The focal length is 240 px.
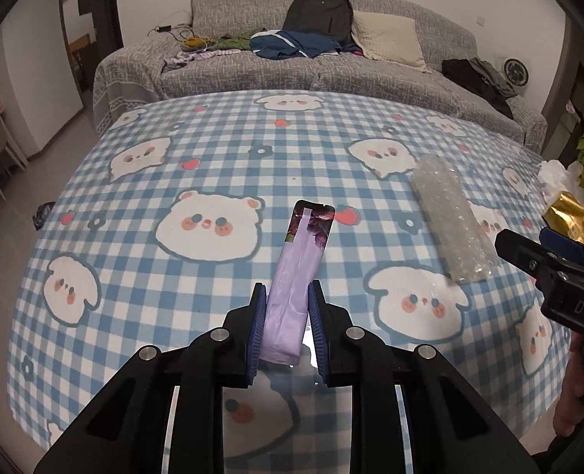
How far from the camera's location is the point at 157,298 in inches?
6.42

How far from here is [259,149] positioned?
0.27 meters

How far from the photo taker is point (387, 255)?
7.78 inches

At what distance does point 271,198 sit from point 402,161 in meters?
0.19

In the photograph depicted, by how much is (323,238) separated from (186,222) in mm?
135

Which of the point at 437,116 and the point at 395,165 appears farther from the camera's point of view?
the point at 437,116

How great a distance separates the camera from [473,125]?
0.42 m

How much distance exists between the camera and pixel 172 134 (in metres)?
0.30

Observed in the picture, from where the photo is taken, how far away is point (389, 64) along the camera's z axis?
2.775 feet

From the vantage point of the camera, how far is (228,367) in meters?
0.06

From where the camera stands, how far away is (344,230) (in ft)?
0.69

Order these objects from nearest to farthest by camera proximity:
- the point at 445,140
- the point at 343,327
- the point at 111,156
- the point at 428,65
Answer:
the point at 343,327, the point at 111,156, the point at 445,140, the point at 428,65

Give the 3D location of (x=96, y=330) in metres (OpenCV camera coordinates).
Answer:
(-0.165, 0.081, 0.138)

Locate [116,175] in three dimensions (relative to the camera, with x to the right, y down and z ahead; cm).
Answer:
(-23.4, -8.2, 24.5)

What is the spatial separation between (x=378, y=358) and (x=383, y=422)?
2.4 centimetres

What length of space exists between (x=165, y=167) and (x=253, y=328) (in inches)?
9.84

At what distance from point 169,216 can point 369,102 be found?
0.41m

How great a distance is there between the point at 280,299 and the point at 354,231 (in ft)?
0.37

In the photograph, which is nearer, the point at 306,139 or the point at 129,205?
the point at 129,205

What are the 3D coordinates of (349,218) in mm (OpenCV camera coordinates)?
(54, -18, 219)

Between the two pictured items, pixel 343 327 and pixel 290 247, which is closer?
pixel 343 327

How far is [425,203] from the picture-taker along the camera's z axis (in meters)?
0.22

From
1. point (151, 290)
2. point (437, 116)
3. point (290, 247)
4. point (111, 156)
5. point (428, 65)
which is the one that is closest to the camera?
point (290, 247)
